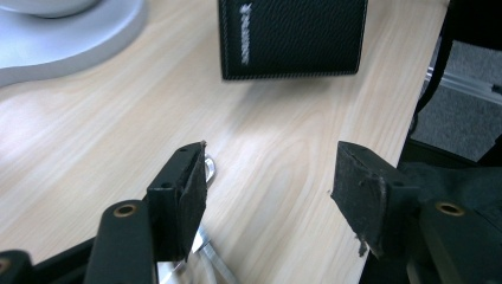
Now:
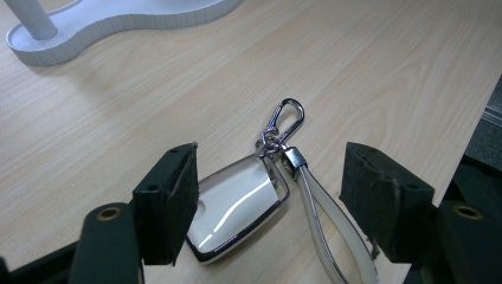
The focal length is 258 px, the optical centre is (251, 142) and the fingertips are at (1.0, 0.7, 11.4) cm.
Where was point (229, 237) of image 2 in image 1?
out of view
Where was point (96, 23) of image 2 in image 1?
out of view
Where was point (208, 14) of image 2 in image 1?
[102, 52]
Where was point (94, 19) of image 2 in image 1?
out of view
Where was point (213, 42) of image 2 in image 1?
[109, 87]
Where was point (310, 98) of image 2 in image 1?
[222, 144]
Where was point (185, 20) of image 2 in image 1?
[74, 64]
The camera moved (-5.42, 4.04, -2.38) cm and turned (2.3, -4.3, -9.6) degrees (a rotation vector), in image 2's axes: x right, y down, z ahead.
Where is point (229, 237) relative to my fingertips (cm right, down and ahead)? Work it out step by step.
In image 1: out of view, so can't triangulate
Depth by eye ≈ 13.6 cm
Right of the camera = (x - centre x) × depth / focal length = (229 - 251) × 13.6 / 258 = -1.2 cm
Down from the camera = (y - centre y) × depth / focal length = (237 - 142) × 13.6 / 258 = 5.0 cm
Offset = (right, down, depth) - fingertips = (-1.2, 5.0, 13.6) - (1.0, 0.7, 11.4) = (-2.2, 4.3, 2.2) cm
Is that point where the fingertips would close? no
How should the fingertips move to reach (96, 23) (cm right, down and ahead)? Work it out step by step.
In image 1: out of view, so can't triangulate
Depth by eye ≈ 23.3 cm
Right of the camera ≈ -14.1 cm
Down from the camera ≈ -10.9 cm
Offset = (right, down, depth) - fingertips = (-14.1, -10.9, 23.3) - (1.0, 0.7, 11.4) = (-15.1, -11.6, 11.9) cm
Is that point where the fingertips would close? no
